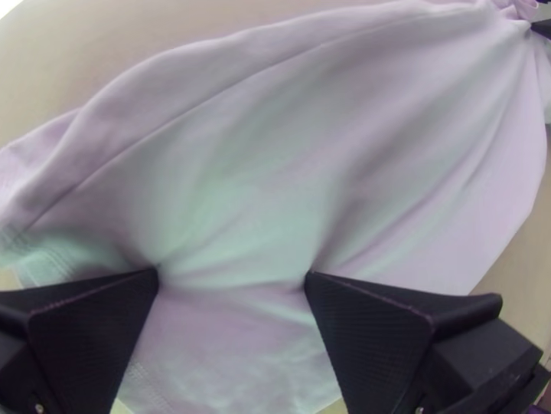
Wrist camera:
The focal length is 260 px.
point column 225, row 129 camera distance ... 9.7 centimetres.
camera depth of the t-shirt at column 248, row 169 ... 10.2 centimetres.
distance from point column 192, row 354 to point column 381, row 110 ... 13.9 centimetres.
